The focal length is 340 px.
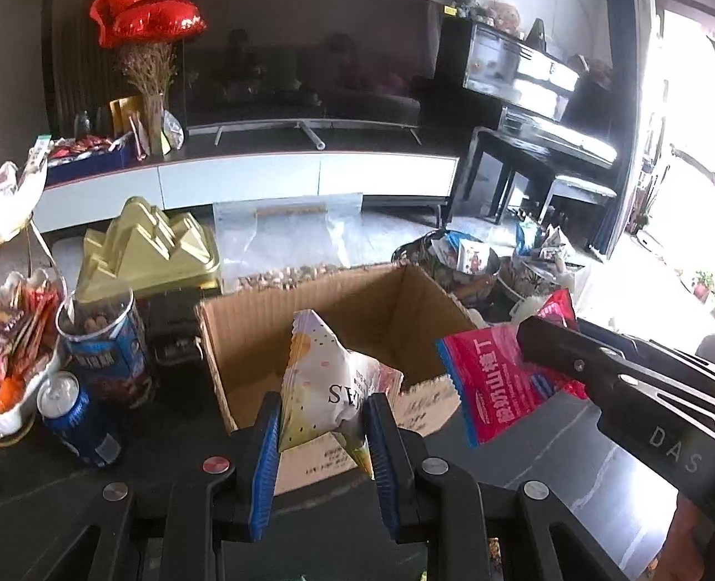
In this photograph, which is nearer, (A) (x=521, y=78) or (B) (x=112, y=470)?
(B) (x=112, y=470)

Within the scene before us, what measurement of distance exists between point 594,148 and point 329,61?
1555mm

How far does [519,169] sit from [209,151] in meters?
1.576

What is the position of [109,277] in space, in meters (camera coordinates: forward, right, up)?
(0.342, -0.306, 0.022)

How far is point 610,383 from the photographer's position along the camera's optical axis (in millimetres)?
89

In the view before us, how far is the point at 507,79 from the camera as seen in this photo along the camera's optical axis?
1414 millimetres

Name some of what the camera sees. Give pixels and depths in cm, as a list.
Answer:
- gold box (151, 255): 36.6 cm
- blue can (79, 421): 21.9 cm
- open tin (106, 349): 26.4 cm
- open cardboard box (328, 300): 35.8 cm
- white snack bag (322, 389): 10.9 cm
- red packet (495, 382): 14.9 cm

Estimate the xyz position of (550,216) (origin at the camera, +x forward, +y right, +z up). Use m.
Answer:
(2.142, 1.402, 0.547)

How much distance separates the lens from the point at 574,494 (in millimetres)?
322

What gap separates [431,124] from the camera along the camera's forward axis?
1655 millimetres

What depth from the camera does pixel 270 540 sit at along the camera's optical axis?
10.15 inches

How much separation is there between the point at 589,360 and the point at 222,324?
0.298 m

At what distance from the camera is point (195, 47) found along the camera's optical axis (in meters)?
1.028

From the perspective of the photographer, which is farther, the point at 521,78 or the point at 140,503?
the point at 521,78

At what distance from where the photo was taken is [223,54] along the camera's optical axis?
1.101 metres

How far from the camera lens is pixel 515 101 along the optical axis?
1516mm

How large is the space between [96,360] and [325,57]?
1504 mm

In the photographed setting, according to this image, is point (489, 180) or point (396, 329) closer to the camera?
point (396, 329)
